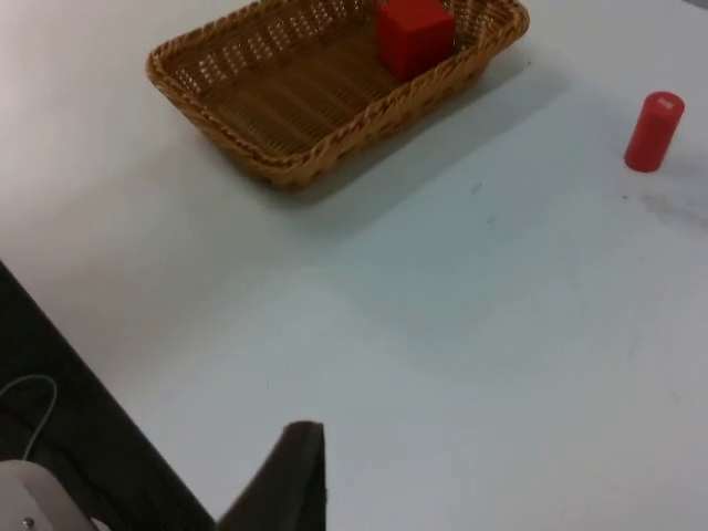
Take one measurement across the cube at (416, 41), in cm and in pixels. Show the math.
Actual span: about 6.7 cm
Opposite edges: (377, 41), (453, 41)
Span in the image = 453 - 377 = 76 px
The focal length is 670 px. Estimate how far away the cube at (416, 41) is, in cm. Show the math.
Depth = focal length * actual span / span in the image = 670 * 6.7 / 76 = 59.1 cm
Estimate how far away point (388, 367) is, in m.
0.445
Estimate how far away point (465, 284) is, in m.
0.485
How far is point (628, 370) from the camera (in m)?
0.438
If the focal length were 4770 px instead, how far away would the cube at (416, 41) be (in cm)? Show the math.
Depth = focal length * actual span / span in the image = 4770 * 6.7 / 76 = 420.5 cm
